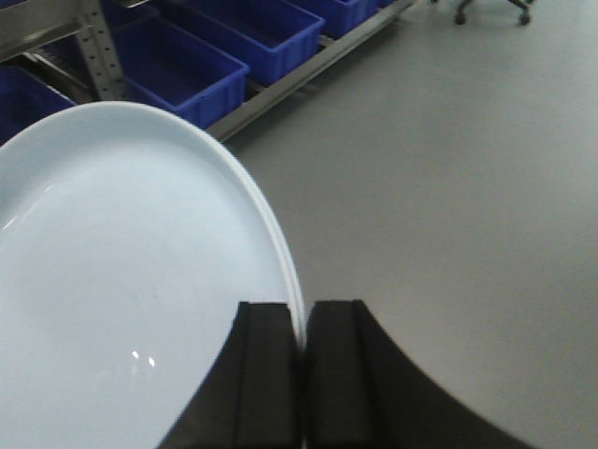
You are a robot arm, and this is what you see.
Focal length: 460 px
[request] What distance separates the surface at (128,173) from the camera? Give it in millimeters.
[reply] The z-distance from the camera to the surface at (128,173) is 178 millimeters.
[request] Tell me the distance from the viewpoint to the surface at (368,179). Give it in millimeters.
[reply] Relative to the camera, the surface at (368,179) sits at a depth of 1598 millimeters.
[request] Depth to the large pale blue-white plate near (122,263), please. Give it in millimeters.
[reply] The z-distance from the camera to the large pale blue-white plate near (122,263) is 173 millimeters.
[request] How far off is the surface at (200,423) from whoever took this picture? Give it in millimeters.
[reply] Relative to the camera, the surface at (200,423) sits at a depth of 74 millimeters.
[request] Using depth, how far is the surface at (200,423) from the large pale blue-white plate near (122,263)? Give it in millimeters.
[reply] In the real scene, the surface at (200,423) and the large pale blue-white plate near (122,263) are separated by 111 millimeters, point to point.
